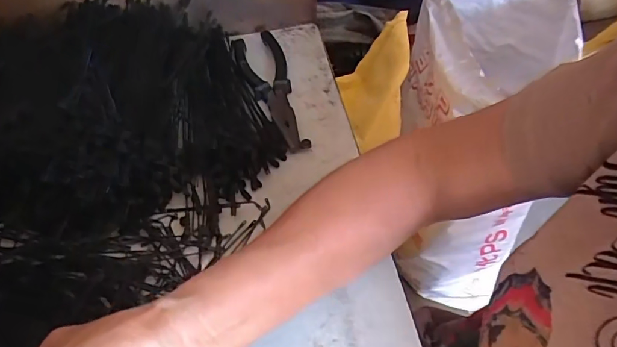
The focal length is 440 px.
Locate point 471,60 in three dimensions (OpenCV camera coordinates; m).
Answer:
(0.259, -0.182, 0.711)

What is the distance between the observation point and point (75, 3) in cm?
46.5

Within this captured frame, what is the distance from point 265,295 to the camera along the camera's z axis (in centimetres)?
26.3

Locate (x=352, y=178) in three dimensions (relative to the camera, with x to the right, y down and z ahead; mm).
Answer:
(29, 2, 305)

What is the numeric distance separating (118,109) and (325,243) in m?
0.22

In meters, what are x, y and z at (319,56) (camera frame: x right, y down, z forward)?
(0.012, -0.136, 0.504)

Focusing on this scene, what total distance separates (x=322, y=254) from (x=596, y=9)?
6.526 feet

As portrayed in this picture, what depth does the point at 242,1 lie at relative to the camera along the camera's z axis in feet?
1.70

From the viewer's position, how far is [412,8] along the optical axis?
1.07 meters

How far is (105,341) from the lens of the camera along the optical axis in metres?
0.22

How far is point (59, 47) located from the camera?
39.1 cm

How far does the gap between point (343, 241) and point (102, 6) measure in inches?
15.58

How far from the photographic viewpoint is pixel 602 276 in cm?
20.8

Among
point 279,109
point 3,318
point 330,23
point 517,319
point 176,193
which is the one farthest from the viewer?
point 330,23

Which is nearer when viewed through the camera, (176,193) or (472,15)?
(176,193)

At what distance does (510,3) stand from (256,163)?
0.74 m

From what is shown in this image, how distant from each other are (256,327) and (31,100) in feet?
0.84

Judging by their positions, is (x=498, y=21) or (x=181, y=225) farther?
(x=498, y=21)

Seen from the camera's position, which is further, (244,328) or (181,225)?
(181,225)

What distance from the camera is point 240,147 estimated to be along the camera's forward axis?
400mm

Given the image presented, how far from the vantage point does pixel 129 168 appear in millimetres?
357

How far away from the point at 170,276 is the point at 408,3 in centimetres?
92.7

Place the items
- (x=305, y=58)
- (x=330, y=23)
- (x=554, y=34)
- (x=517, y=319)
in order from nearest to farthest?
(x=517, y=319)
(x=305, y=58)
(x=330, y=23)
(x=554, y=34)
